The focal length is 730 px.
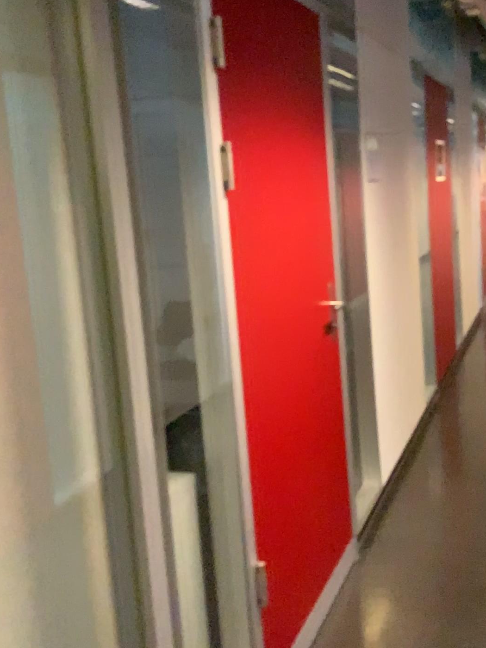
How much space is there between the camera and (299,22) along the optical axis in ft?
7.85

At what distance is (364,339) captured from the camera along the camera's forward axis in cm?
326

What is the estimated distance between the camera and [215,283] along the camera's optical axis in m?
1.86

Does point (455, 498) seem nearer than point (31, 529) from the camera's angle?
No

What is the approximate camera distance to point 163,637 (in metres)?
1.36

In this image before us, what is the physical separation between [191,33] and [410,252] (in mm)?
2633

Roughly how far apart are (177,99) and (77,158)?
677 millimetres

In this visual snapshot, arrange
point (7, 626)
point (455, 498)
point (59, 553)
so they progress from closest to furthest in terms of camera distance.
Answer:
1. point (7, 626)
2. point (59, 553)
3. point (455, 498)

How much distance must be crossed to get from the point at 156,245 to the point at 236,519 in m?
0.74

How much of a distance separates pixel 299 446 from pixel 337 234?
41.2 inches

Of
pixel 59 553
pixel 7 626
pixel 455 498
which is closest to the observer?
pixel 7 626

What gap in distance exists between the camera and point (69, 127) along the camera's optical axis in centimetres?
117

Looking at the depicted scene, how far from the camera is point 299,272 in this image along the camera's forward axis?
2402 millimetres

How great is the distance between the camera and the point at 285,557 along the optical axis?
89.4 inches

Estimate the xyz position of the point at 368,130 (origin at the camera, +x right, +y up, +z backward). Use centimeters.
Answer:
(56, 87, -324)

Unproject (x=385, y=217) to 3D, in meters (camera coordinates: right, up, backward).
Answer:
(0.70, 0.52, -3.54)

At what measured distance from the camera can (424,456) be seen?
3.94m

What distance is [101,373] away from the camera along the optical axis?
49.5 inches

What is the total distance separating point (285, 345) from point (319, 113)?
915 millimetres

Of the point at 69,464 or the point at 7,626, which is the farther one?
the point at 69,464

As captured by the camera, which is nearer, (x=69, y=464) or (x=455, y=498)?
(x=69, y=464)

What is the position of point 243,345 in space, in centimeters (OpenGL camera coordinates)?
(0, -6, -195)

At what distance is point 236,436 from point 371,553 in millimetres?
1339
